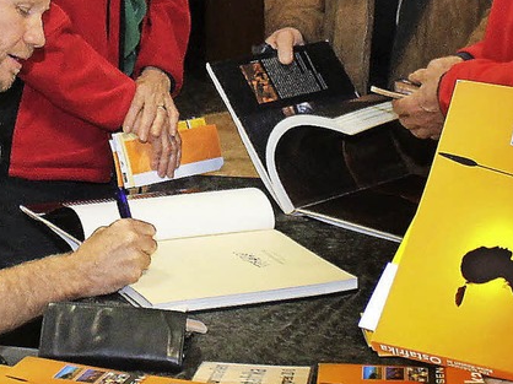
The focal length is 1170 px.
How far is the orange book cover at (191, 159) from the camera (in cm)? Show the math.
Edge pixels: (113, 162), (219, 142)
True size ≈ 21.9 cm
Size in the image = √((219 - 113)² + (162 - 142)²) = 108 px
Depth = focal length × true size / size in the image = 1170 × 21.9 / 108 = 237.2 cm
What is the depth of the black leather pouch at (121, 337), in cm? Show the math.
Edge pixels: (41, 325), (185, 346)
True size ≈ 19.7 cm
Size in the image = √((185 - 41)² + (346 - 325)²) = 146 px
Depth = focal length × true size / size in the image = 1170 × 19.7 / 146 = 157.9 cm
